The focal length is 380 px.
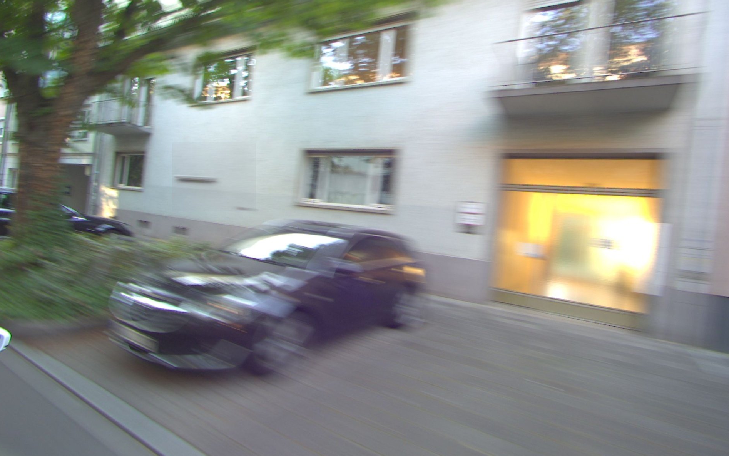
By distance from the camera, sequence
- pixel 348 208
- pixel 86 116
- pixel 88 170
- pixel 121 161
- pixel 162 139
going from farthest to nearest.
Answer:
pixel 88 170 > pixel 121 161 > pixel 162 139 > pixel 348 208 > pixel 86 116

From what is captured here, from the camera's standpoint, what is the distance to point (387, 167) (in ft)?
50.4

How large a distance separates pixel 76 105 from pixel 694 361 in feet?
29.6

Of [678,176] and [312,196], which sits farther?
[312,196]

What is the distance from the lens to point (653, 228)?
6.50 m

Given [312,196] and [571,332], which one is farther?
[312,196]

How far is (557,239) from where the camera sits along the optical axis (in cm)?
751

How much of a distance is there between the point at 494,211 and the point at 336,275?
4855 millimetres

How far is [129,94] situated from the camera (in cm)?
602

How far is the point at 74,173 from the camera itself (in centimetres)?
2124

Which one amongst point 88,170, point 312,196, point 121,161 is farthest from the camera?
point 88,170

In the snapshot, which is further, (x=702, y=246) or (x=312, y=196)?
(x=312, y=196)

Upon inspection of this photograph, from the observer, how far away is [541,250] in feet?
25.2

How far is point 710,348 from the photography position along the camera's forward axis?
590 centimetres

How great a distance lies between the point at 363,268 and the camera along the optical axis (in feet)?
15.2

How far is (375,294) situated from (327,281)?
1.05 metres

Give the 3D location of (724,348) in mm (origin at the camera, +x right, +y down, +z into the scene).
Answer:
(5606, 1805, 5834)

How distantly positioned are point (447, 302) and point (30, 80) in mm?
7383

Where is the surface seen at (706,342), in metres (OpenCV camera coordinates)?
(5.51, 1.78, 6.03)

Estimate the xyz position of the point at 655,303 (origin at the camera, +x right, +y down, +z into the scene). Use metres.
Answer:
(4.95, 1.23, 6.39)

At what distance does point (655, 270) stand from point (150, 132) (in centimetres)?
1631

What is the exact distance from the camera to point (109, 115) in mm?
14886

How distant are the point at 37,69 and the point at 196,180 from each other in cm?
1150
